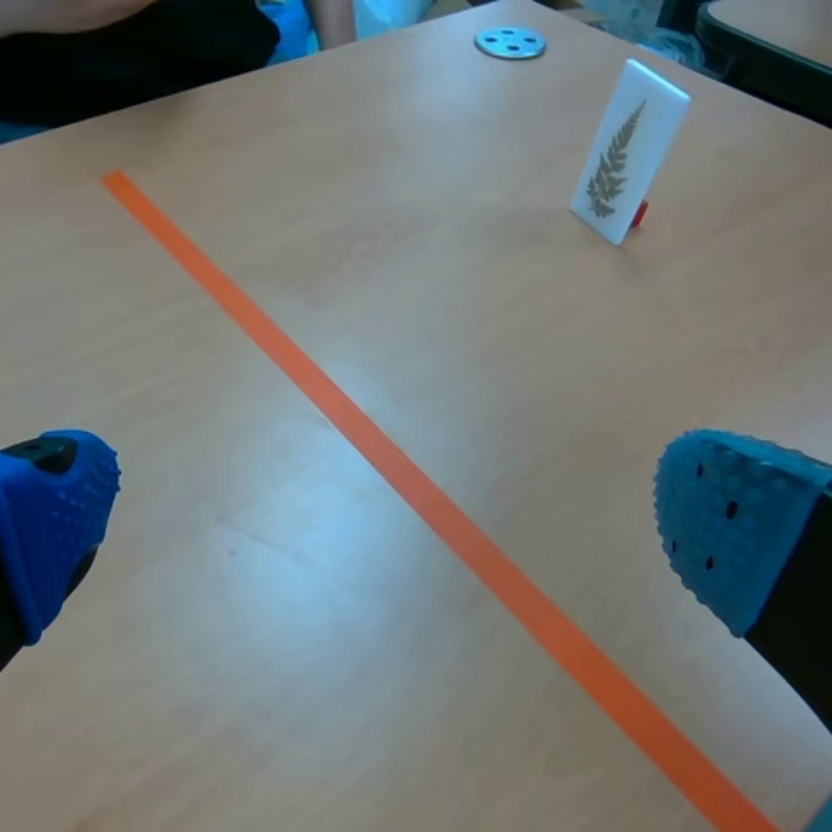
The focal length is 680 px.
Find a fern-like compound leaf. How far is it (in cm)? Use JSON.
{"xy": [617, 156], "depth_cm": 49.3}
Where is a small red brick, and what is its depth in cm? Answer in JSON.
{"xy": [638, 215], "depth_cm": 53.3}
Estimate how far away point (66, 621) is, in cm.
32.0
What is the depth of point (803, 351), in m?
0.457
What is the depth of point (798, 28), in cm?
80.3
